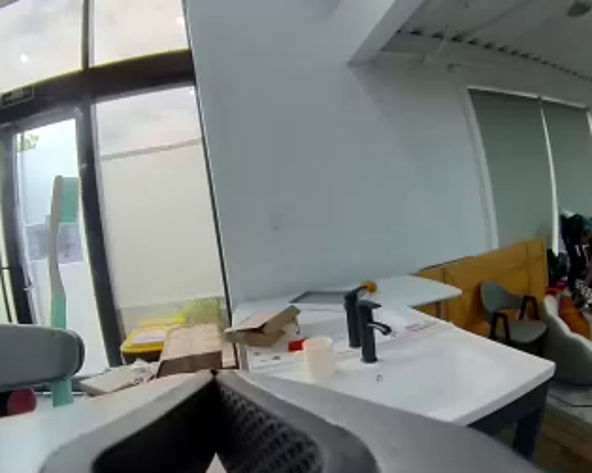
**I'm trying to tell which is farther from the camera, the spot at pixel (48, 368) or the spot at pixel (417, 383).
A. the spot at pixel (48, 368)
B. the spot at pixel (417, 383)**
B.

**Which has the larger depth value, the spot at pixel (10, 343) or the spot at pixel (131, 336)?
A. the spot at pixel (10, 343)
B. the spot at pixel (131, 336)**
B.

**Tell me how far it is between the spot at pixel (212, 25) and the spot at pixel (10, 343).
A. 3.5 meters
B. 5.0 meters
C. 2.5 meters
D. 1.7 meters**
C.

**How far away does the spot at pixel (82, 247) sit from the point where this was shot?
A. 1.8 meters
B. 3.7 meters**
A.

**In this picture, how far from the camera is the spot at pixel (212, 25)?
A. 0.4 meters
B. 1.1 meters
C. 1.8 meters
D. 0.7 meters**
C.

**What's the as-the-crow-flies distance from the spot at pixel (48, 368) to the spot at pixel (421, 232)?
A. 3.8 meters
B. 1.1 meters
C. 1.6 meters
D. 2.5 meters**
D.

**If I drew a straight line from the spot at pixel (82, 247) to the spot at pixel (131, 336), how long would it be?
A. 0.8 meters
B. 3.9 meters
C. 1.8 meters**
A.

